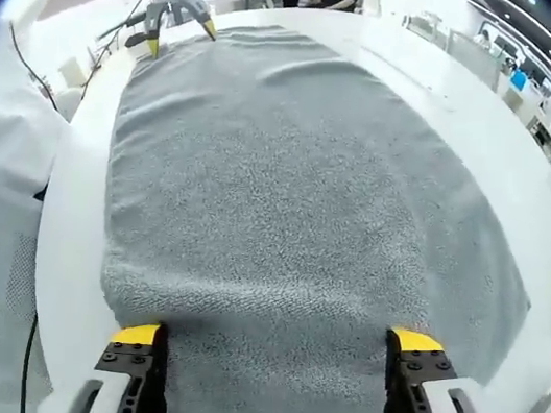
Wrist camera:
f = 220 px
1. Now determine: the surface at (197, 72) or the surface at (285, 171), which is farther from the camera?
the surface at (197, 72)
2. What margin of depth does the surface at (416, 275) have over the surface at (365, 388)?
about 43 millimeters
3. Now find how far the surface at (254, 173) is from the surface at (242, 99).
about 128 millimeters
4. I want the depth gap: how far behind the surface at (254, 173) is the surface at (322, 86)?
about 73 millimeters
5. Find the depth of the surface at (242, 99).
about 262 millimeters
